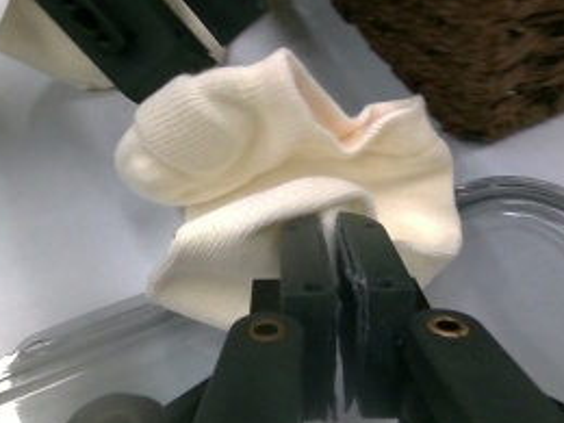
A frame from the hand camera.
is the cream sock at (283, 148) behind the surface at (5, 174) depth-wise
nope
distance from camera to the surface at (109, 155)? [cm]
17.7 centimeters
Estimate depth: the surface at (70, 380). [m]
0.128 meters
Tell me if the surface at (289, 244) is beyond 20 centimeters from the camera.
nope
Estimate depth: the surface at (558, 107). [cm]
15.0 centimeters
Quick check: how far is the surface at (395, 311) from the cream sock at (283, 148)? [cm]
4.3 centimeters
